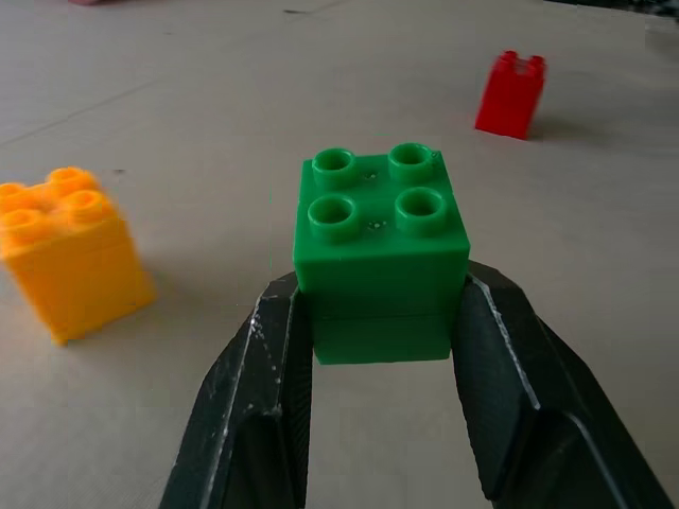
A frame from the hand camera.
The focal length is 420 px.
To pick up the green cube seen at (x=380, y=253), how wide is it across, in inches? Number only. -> 1.2
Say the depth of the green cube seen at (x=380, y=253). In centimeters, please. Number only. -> 7.5
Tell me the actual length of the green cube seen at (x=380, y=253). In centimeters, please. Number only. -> 4.5
